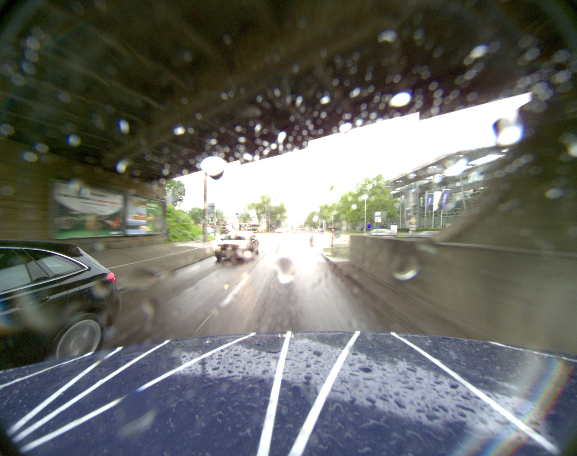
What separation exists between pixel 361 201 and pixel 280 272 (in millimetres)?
53370

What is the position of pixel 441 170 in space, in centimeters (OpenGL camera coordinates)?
(4044, 1600, -5403)

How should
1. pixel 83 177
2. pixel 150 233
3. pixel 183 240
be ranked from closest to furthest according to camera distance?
1. pixel 83 177
2. pixel 150 233
3. pixel 183 240

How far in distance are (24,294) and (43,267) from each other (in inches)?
12.8

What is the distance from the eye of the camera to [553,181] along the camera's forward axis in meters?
4.35

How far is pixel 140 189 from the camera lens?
1429 cm

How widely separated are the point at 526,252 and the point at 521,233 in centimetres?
43

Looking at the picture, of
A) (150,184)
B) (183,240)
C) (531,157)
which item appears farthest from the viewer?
(183,240)

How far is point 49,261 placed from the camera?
221cm

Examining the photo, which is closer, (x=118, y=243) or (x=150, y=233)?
(x=118, y=243)

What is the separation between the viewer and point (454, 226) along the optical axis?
194 inches

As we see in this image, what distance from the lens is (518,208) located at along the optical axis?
4384 mm

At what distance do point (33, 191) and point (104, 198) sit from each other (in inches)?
124

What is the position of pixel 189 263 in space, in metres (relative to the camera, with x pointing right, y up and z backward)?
(-4.65, -1.54, -9.41)

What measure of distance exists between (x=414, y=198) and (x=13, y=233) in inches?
3270

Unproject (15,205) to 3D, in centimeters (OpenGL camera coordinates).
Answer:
(-1053, 94, -778)

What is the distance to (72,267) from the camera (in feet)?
7.74

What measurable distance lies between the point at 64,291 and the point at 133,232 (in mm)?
13815

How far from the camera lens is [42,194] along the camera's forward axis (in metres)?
8.63

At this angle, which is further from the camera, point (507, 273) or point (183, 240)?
point (183, 240)

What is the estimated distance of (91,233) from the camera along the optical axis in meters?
10.7

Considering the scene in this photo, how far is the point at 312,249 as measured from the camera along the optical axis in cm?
1560
